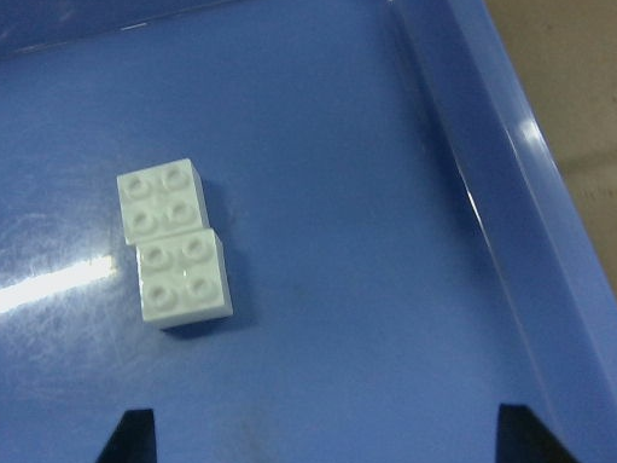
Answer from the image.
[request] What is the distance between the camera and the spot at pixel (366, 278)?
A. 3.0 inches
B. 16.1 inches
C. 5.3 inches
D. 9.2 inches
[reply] D
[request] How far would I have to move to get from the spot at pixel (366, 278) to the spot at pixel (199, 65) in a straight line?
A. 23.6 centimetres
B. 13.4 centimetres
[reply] B
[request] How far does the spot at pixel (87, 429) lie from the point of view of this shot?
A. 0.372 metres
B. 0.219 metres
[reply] B
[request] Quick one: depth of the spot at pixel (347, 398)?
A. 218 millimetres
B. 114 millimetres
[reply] A
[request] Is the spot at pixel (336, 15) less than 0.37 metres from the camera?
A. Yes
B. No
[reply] A
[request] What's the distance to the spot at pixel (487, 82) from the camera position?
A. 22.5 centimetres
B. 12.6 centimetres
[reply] A
